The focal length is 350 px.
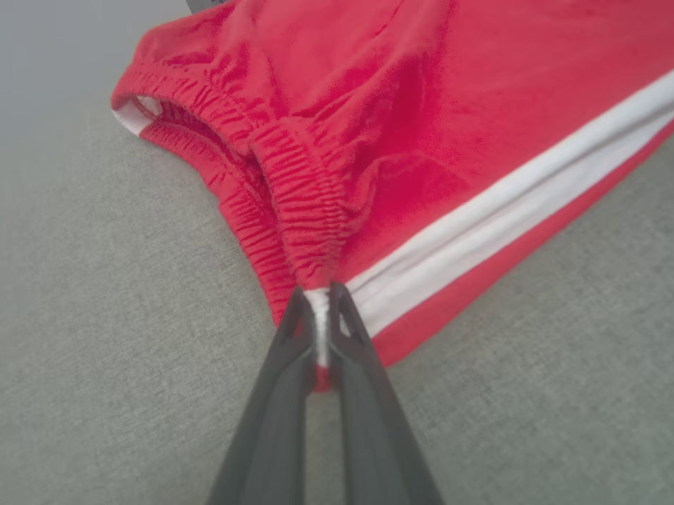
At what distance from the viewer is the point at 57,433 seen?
12.3 cm

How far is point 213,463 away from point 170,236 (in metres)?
0.094

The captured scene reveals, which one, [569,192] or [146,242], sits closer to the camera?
[569,192]

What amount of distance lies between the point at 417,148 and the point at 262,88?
73mm

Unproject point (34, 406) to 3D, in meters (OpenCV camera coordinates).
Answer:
(-0.118, 0.060, 0.129)

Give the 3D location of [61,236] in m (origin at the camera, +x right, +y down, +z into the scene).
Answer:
(-0.139, -0.008, 0.168)

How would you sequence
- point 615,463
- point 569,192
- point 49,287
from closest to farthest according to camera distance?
1. point 615,463
2. point 569,192
3. point 49,287

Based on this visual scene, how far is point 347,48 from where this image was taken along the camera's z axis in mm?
172

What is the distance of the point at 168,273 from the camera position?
14.6cm

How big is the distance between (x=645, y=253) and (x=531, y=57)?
3.88 inches

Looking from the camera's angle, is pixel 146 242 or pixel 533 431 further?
pixel 146 242

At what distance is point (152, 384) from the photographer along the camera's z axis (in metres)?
0.125

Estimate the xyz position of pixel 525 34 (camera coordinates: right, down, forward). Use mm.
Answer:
(91, -105, 164)

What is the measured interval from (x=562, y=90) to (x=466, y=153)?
2.09 inches

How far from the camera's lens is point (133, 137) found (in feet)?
0.643

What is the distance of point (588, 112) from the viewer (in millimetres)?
137

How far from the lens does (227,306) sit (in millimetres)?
134

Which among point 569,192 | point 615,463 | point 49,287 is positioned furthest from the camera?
point 49,287

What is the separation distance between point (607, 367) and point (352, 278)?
0.276ft

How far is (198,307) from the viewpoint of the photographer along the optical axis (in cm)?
13.6

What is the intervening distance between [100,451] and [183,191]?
11.1cm

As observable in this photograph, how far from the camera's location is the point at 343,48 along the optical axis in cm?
17.3

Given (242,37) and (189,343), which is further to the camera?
(242,37)
